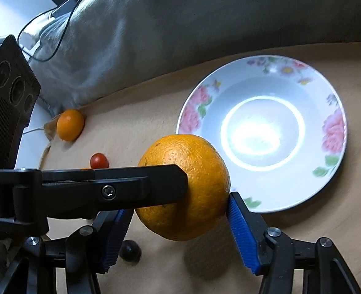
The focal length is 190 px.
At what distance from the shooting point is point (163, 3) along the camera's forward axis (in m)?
0.177

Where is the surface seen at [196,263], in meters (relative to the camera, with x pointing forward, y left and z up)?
(0.164, -0.017, -0.116)

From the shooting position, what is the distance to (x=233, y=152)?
0.195 meters

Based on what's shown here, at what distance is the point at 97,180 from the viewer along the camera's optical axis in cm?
6.7

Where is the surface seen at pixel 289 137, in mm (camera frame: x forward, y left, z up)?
(169, -109, 9)

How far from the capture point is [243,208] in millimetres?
94

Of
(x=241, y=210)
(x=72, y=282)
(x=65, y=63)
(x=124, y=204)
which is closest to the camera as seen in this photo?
(x=72, y=282)

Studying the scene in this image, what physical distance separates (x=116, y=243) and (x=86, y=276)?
0.102 ft

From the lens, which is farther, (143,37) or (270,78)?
(143,37)

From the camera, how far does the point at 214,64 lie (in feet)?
0.826

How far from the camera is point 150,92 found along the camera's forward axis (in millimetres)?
315

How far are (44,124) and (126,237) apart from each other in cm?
44.1

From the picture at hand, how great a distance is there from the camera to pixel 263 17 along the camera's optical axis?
0.176 metres

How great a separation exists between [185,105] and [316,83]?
0.502 ft

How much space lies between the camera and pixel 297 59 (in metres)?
0.193

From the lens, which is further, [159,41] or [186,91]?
[186,91]

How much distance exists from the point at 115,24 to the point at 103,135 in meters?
0.201

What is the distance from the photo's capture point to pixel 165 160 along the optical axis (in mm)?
110

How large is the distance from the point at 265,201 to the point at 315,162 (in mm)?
58

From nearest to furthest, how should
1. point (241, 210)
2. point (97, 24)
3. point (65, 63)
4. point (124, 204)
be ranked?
point (124, 204), point (241, 210), point (97, 24), point (65, 63)

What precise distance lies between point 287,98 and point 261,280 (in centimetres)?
18.6

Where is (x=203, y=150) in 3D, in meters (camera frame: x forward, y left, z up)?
(0.110, -0.013, -0.002)

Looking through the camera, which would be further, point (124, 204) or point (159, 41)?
point (159, 41)
